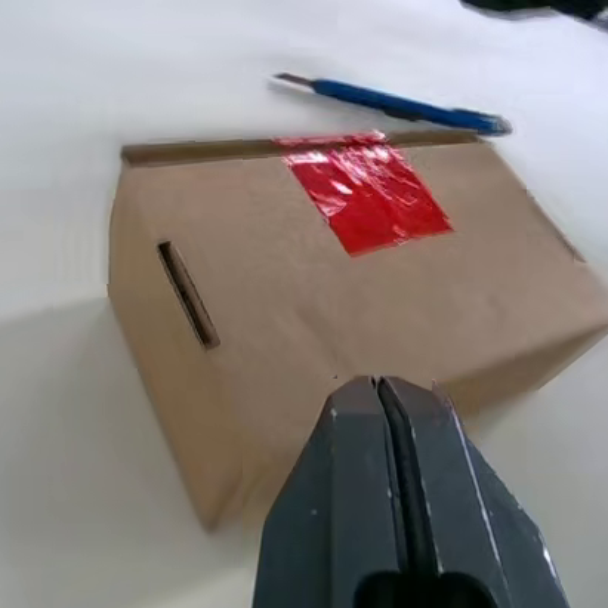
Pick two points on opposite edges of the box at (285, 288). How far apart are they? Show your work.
Actual size: about 14.4 cm
Endpoints: (133, 352), (524, 189)
Apparent size = sqrt((524 - 133)^2 + (352 - 189)^2) = 424 px
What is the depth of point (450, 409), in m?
0.080
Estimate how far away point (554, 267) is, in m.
0.190
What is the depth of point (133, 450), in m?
0.164
